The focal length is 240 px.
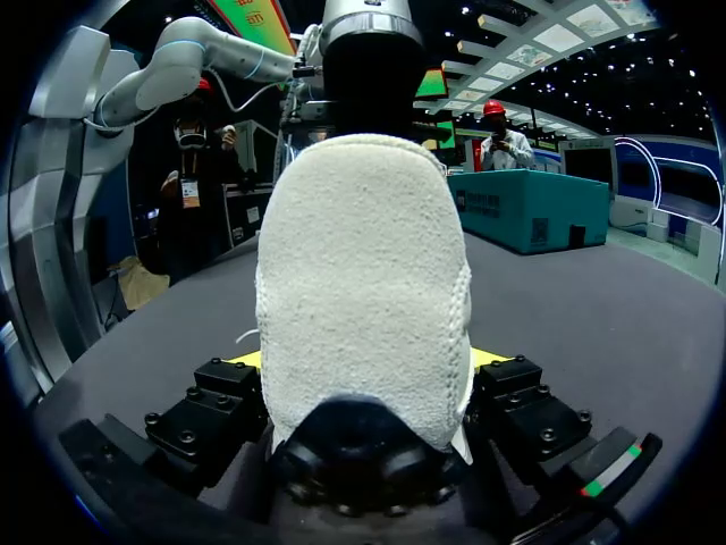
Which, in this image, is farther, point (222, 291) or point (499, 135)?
point (499, 135)

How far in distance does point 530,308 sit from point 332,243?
0.726ft

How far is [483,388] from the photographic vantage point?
0.07 meters

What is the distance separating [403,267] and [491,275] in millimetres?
276

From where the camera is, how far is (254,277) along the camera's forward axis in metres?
0.35

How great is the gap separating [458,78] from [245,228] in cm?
738.7

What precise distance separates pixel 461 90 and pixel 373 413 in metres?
8.32

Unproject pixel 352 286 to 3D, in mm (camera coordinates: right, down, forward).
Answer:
(-3, 5, 51)

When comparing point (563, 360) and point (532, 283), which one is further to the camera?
point (532, 283)

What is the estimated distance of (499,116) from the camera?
4.576ft

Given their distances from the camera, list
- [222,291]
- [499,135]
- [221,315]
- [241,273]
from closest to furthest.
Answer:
[221,315] < [222,291] < [241,273] < [499,135]

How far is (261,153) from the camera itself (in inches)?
186.77

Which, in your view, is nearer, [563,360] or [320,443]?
[320,443]

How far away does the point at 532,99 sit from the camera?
4895 millimetres

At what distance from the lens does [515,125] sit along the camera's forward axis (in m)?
5.91

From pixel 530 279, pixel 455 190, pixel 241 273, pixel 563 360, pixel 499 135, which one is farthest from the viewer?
pixel 499 135

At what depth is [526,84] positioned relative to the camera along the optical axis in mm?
4541

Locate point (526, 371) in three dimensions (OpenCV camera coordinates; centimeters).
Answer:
(5.5, 3.9, 6.4)

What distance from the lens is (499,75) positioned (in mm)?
4732

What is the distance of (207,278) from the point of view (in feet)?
1.17

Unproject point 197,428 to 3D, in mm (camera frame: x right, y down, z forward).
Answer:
(-44, 43, 39)

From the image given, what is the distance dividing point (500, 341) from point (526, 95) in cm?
852.7

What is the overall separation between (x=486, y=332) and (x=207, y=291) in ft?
1.18
